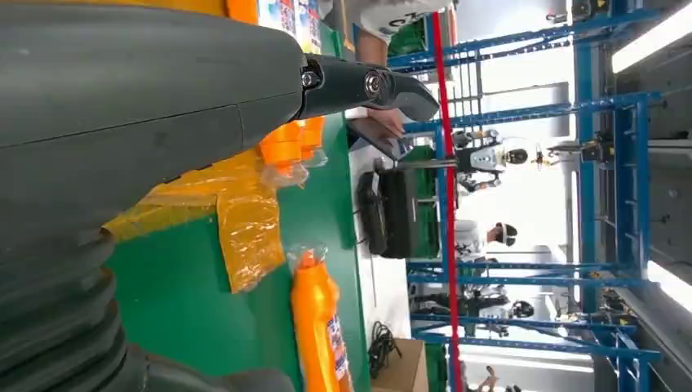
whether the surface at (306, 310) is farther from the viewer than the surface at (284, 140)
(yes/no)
Yes

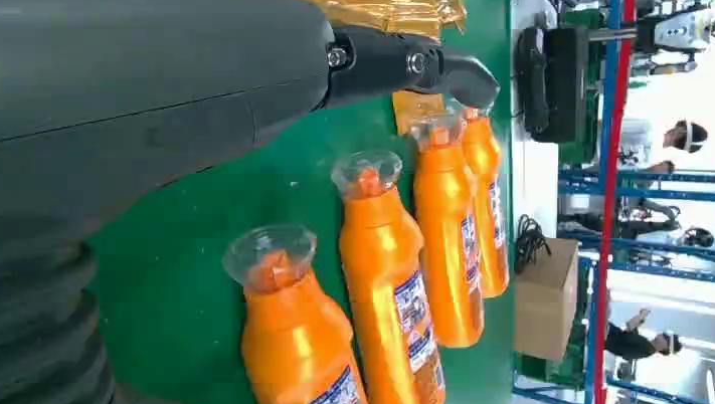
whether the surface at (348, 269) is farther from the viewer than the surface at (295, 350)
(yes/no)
Yes

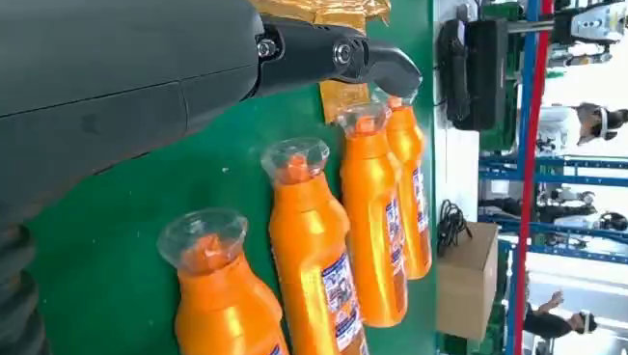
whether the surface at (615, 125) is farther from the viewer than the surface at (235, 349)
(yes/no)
Yes

